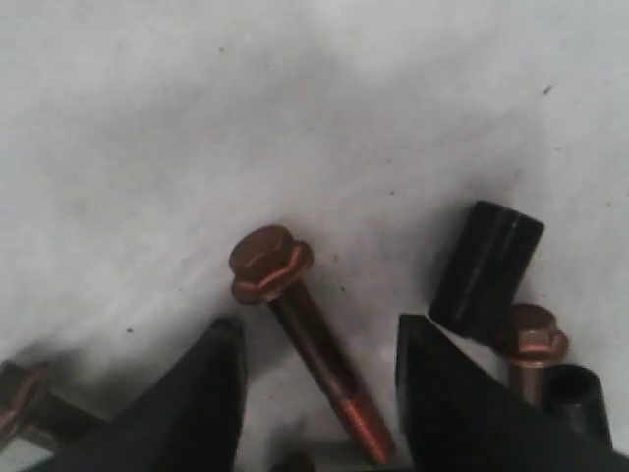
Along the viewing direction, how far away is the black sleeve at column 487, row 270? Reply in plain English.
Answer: The camera sees the black sleeve at column 487, row 270 at a depth of 12.0 cm.
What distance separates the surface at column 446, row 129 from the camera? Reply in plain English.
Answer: Measured from the camera, the surface at column 446, row 129 is 12.5 cm away.
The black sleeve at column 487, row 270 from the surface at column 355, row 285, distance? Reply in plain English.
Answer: From the black sleeve at column 487, row 270 to the surface at column 355, row 285 it is 3.3 cm.
